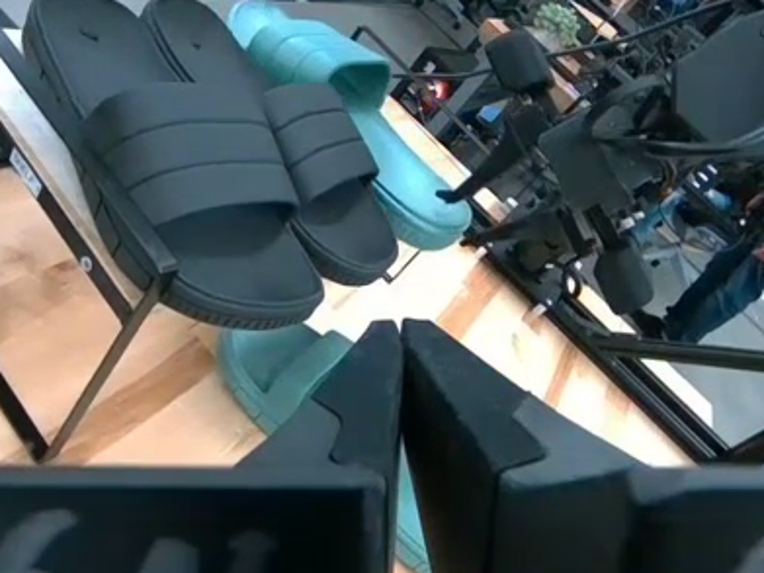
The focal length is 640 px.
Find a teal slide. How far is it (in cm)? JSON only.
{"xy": [299, 51], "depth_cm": 45.1}
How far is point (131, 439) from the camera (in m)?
0.403
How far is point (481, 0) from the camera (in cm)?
448.1
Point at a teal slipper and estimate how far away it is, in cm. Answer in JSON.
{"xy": [278, 360], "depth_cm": 46.6}
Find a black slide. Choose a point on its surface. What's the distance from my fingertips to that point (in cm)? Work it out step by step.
Where the fingertips would meet: pixel (404, 348), depth ≈ 11.0 cm
Black slide: pixel (178, 133), depth ≈ 29.3 cm
Ahead = object depth − fingertip depth = 29.3 − 11.0 = 18.3 cm
Right of the fingertips ≈ -8.8 cm
Down from the fingertips ≈ -6.7 cm
Distance = √(ahead² + right² + down²) = √(18.3² + (-8.8)² + (-6.7)²) = 21.4 cm
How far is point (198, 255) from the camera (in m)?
0.291
